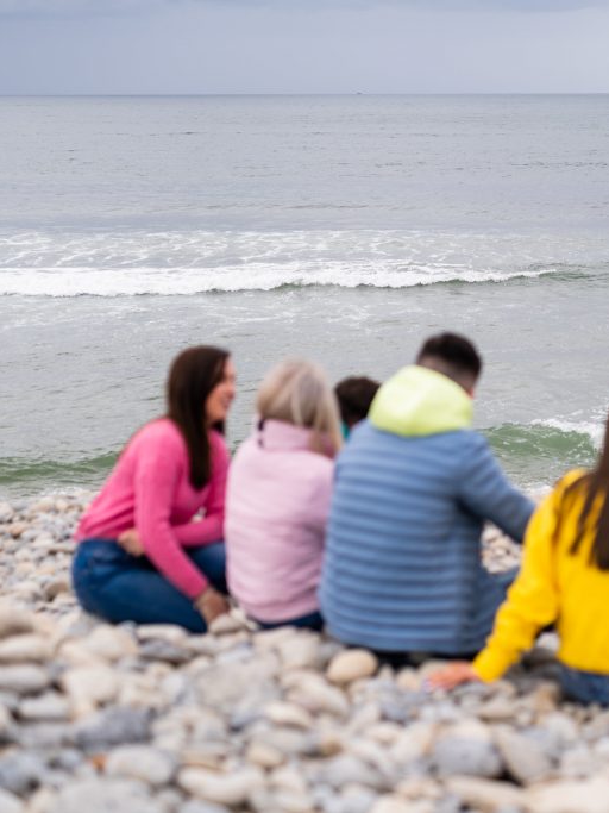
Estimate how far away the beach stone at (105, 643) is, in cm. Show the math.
Edges: (79, 643), (136, 643)
True size: about 23.7 cm
Size in the image = 136 - 79 = 57 px
Focal length: about 1080 px
Distance = focal length * true size / size in the image = 1080 * 23.7 / 57 = 449.1 cm
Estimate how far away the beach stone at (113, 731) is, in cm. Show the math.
Edges: (73, 735), (151, 720)
True size: about 26.8 cm
Size in the image = sqrt((151 - 73)^2 + (735 - 720)^2) = 79 px
Distance = focal length * true size / size in the image = 1080 * 26.8 / 79 = 366.4 cm
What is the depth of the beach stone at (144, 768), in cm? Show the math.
Edges: (106, 755), (175, 771)
True size: about 22.5 cm
Size in the image = sqrt((175 - 106)^2 + (771 - 755)^2) = 71 px
Distance = focal length * true size / size in the image = 1080 * 22.5 / 71 = 342.3 cm
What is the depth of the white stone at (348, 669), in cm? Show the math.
Edges: (326, 675), (376, 658)
True size: about 22.2 cm
Size in the image = sqrt((376 - 326)^2 + (675 - 658)^2) = 53 px
Distance = focal length * true size / size in the image = 1080 * 22.2 / 53 = 452.4 cm
